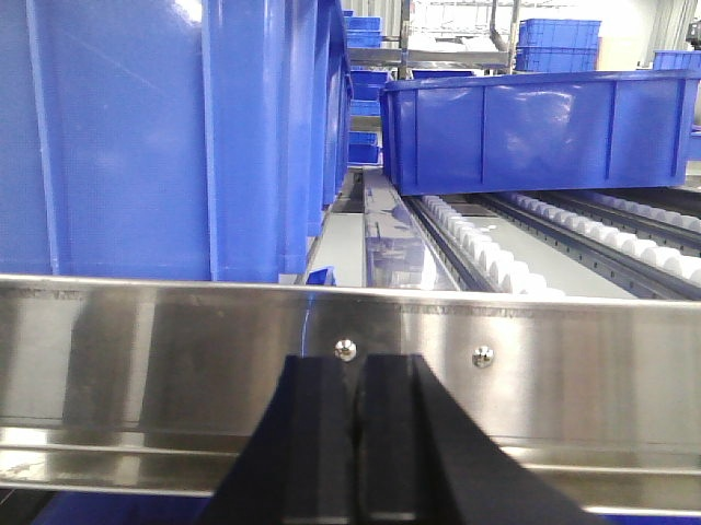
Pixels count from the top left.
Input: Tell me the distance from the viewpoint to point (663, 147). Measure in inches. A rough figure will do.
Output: That's 32 in.
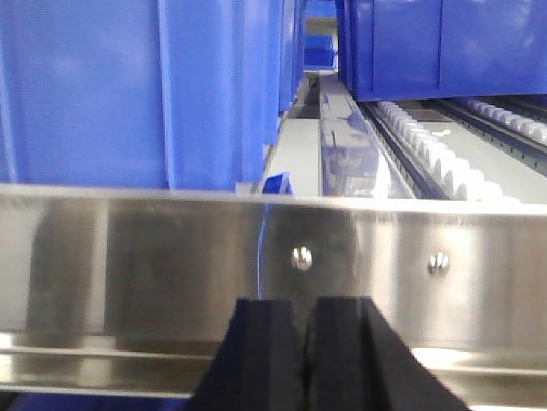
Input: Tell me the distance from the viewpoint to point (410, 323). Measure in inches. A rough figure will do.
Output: That's 9 in.
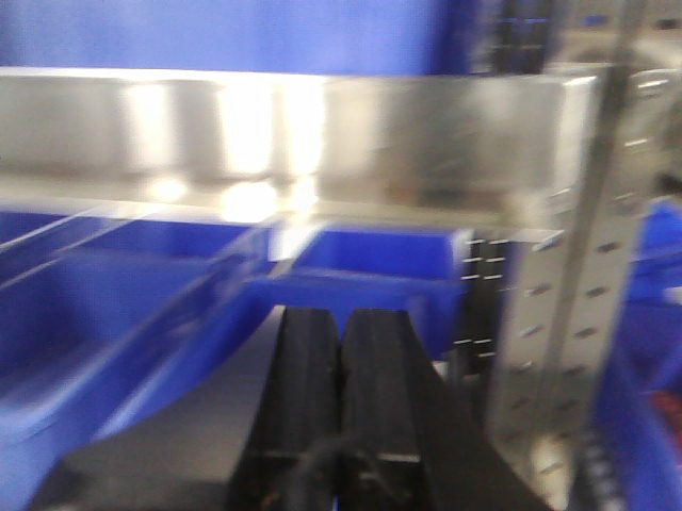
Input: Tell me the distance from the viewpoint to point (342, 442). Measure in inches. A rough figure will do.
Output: That's 3 in.
